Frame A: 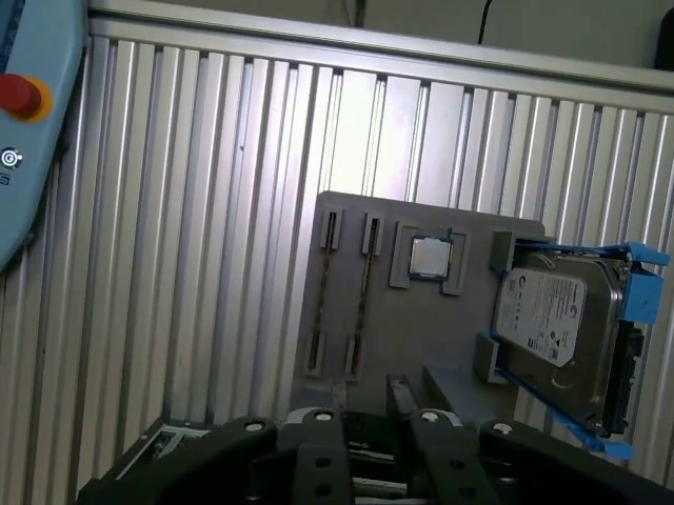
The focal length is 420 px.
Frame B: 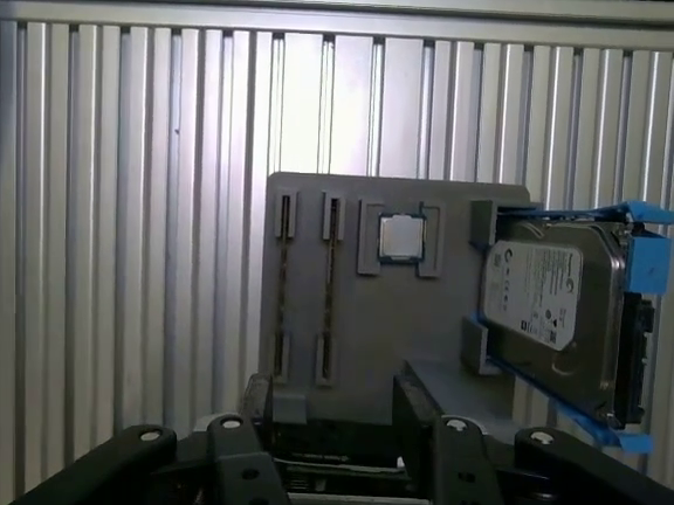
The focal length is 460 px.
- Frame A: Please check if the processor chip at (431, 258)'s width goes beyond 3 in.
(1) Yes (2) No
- (2)
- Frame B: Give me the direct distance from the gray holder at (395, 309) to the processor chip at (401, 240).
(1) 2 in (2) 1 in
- (1)
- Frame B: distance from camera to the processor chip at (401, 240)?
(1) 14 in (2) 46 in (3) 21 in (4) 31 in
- (1)
